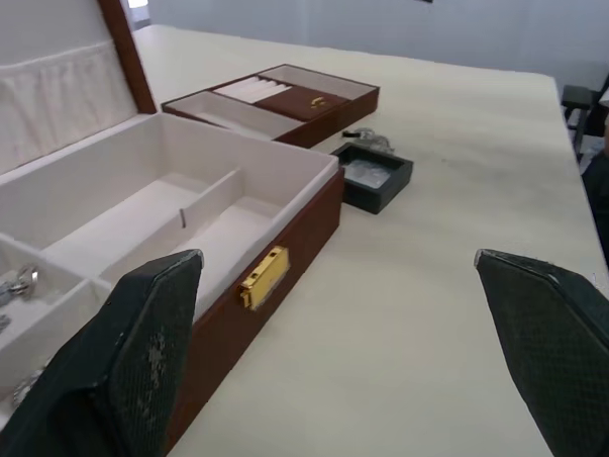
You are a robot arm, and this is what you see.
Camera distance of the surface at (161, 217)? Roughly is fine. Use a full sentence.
From the viewpoint of this photo, the surface at (161, 217) is 12 inches away.
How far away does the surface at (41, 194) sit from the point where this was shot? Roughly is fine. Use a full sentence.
The camera sees the surface at (41, 194) at a depth of 10 inches.
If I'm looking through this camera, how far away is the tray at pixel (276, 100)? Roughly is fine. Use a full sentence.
The camera is separated from the tray at pixel (276, 100) by 17 inches.
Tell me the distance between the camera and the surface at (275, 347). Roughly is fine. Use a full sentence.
In this image, the depth of the surface at (275, 347) is roughly 9 inches.
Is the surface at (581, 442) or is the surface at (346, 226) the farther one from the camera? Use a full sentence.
Looking at the surface at (581, 442) and the surface at (346, 226), the one further back is the surface at (346, 226).
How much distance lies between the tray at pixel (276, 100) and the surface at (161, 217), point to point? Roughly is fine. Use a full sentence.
The segment joining the tray at pixel (276, 100) and the surface at (161, 217) has a length of 8 inches.
